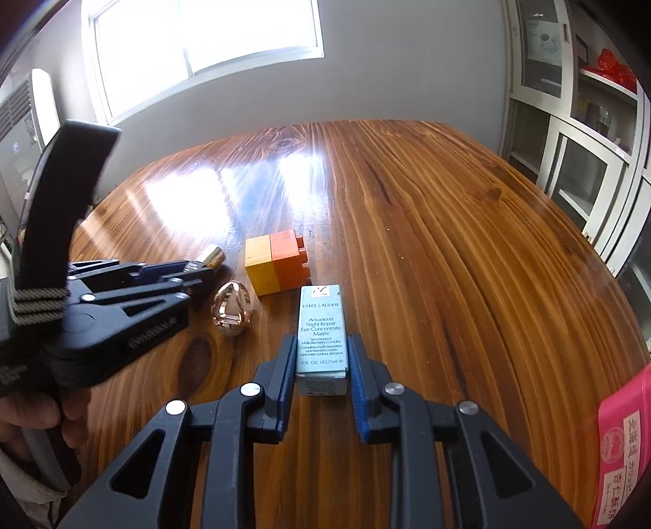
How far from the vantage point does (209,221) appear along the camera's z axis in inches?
10.80

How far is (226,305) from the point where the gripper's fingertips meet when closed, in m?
0.069

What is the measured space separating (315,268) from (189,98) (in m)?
1.272

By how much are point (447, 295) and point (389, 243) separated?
70 mm

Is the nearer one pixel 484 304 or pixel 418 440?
pixel 418 440

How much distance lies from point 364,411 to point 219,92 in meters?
1.312

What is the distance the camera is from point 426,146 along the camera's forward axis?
1.288ft

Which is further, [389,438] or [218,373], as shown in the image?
[218,373]

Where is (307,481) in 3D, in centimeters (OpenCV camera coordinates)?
(-0.6, 10.3, 9.7)

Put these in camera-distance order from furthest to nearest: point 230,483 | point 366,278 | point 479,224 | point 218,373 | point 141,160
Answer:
point 141,160, point 479,224, point 366,278, point 218,373, point 230,483

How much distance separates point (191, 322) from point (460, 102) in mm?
1392

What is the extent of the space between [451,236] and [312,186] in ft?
0.585

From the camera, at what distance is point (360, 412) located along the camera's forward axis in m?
0.073

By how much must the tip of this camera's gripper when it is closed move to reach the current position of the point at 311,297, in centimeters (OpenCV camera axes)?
(-0.6, -2.6, 1.3)

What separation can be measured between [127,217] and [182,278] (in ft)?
1.096

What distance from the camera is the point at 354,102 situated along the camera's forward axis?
93.7cm

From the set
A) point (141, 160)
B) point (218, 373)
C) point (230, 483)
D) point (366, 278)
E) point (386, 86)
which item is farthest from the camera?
point (141, 160)

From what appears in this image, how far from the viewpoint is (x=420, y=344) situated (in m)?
0.144

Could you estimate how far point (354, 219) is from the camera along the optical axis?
0.786 ft

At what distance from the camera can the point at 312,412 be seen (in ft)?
0.406

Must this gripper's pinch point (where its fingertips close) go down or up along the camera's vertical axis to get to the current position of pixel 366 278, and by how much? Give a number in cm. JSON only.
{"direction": "up", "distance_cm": 3.6}

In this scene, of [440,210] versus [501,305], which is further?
[440,210]

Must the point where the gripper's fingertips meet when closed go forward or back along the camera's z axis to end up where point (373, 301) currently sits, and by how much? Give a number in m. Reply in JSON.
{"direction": "forward", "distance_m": 0.042}

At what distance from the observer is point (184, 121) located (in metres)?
0.946

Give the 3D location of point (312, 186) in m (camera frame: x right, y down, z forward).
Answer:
(-0.010, -0.114, 0.299)

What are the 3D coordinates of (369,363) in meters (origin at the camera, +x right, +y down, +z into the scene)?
(0.019, 0.032, 0.091)

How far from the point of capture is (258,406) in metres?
0.072
